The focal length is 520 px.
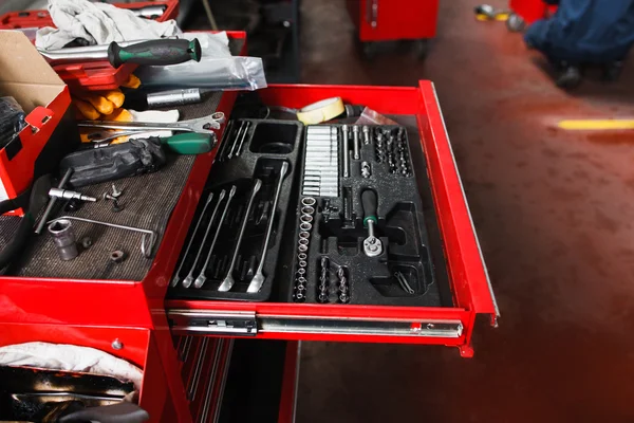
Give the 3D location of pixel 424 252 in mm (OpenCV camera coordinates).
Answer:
(221, 84, 1081)

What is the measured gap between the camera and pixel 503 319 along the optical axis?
1892 millimetres

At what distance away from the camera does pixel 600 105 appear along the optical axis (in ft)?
10.4

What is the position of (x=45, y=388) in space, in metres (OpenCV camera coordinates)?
(-0.45, 0.29, 0.86)

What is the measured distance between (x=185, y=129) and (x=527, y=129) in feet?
7.73

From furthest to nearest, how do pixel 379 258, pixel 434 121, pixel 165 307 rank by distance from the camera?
pixel 434 121, pixel 379 258, pixel 165 307

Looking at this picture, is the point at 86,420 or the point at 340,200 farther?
the point at 340,200

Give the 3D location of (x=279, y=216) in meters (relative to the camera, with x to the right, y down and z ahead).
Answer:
(-0.08, 0.01, 1.12)

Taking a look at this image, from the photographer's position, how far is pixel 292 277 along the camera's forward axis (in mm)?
1002

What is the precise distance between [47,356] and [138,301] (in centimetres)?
21

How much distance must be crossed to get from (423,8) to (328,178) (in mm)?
2693

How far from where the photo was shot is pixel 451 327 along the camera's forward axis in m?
0.89

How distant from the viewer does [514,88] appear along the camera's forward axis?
11.0ft

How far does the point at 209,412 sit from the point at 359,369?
0.62 meters

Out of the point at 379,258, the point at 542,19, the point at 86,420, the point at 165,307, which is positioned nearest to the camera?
the point at 86,420

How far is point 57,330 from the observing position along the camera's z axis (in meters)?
0.84

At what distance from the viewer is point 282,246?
3.54 feet

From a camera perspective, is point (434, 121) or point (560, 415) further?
point (560, 415)

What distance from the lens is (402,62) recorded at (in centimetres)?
365

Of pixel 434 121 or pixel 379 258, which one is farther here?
pixel 434 121

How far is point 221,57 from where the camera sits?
1.33m

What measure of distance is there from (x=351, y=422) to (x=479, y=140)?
1828 millimetres

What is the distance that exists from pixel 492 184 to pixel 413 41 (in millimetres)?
1735
